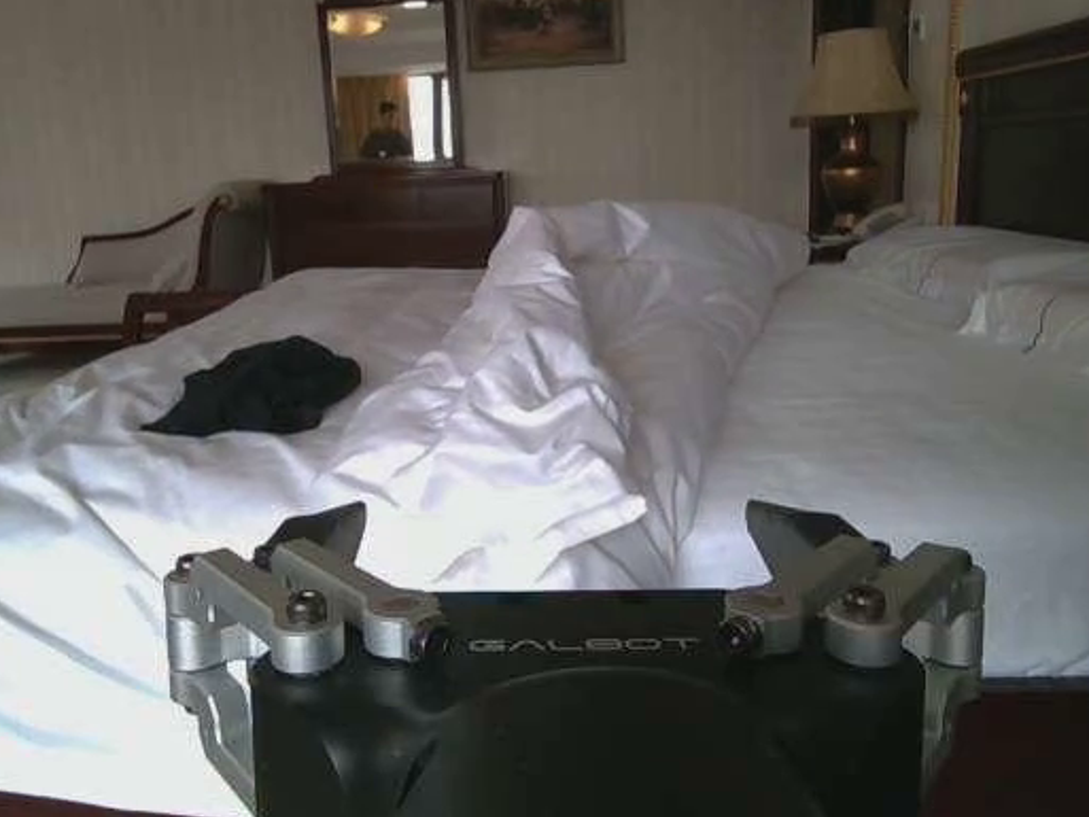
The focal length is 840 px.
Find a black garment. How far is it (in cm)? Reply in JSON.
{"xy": [277, 385], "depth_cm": 109.7}
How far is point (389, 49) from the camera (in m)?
4.240
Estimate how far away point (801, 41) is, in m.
4.160
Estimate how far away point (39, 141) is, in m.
4.455
